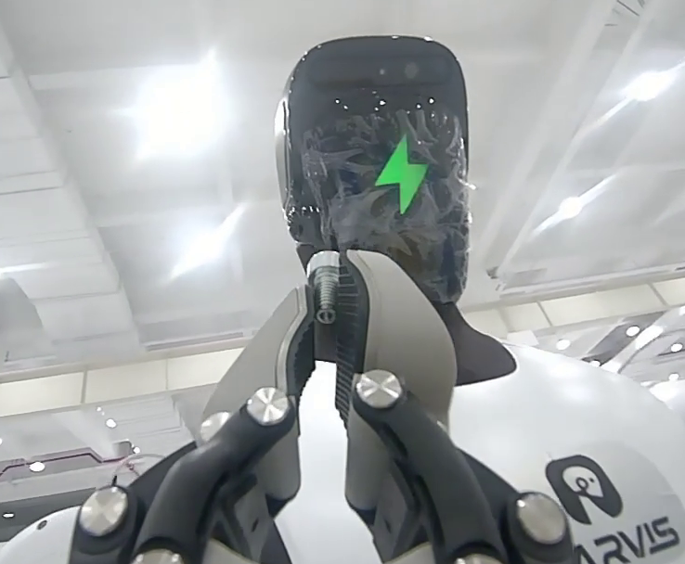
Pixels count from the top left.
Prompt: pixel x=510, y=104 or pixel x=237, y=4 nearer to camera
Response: Pixel x=237, y=4.

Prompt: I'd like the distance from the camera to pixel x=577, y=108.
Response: ~4.0 metres.

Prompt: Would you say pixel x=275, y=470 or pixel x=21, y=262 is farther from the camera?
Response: Pixel x=21, y=262.

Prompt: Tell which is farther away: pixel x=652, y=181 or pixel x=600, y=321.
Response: Pixel x=600, y=321.

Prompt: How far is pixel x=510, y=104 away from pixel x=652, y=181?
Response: ~2.0 metres.

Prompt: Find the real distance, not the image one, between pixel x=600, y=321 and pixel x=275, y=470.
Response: ~6.5 metres.

